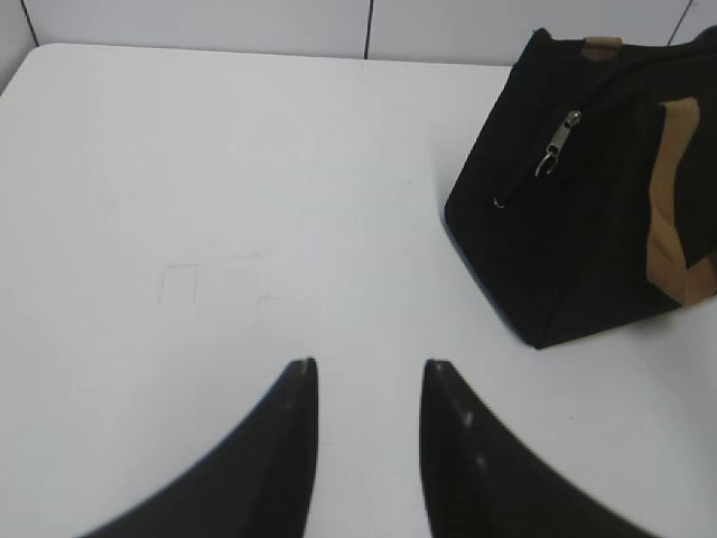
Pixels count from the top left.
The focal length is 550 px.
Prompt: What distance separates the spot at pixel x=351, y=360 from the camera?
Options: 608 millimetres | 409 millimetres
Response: 409 millimetres

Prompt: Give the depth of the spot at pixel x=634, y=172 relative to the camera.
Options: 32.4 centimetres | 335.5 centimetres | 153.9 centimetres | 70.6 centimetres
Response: 32.4 centimetres

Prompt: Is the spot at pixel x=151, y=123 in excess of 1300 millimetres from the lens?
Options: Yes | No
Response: No

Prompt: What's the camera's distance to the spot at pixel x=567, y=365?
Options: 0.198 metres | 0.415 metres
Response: 0.415 metres

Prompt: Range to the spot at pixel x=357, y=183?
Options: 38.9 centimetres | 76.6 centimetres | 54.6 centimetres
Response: 54.6 centimetres

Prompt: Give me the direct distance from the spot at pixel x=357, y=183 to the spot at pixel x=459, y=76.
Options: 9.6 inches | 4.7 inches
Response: 9.6 inches

